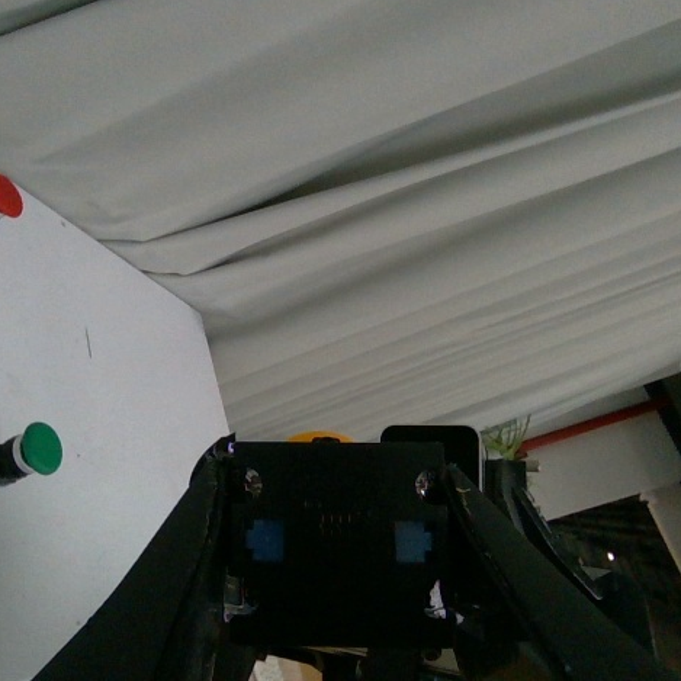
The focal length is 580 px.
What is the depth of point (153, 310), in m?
0.874
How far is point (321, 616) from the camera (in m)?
0.084
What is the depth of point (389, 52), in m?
0.550
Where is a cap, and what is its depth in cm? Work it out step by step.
Pixel: (41, 445)
Edges: (41, 423), (41, 474)
Apparent size = 474 - 423 = 51 px
Actual size: about 3.5 cm
Distance = focal length * actual size / apparent size = 580 * 3.5 / 51 = 39.8 cm
